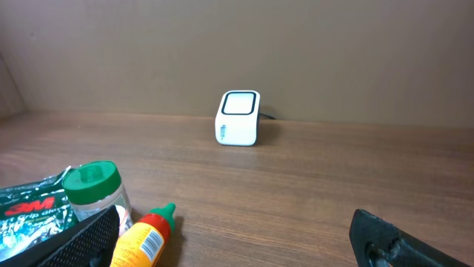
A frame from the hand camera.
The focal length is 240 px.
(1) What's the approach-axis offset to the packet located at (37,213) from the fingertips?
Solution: 19.4 centimetres
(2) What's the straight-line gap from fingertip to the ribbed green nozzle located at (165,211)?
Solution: 24.8 centimetres
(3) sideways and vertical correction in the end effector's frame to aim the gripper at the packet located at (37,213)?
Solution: 29.1 centimetres to the left / 18.2 centimetres down
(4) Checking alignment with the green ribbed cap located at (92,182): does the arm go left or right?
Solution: Left
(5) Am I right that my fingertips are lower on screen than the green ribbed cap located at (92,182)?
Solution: Yes
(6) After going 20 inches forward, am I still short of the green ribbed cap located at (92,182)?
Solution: No
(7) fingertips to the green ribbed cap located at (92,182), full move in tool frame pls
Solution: 17.9 centimetres to the left / 10.9 centimetres down / 17.3 centimetres forward
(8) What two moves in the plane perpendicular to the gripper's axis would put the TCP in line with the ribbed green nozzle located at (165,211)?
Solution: 9.2 centimetres to the left / 15.4 centimetres down
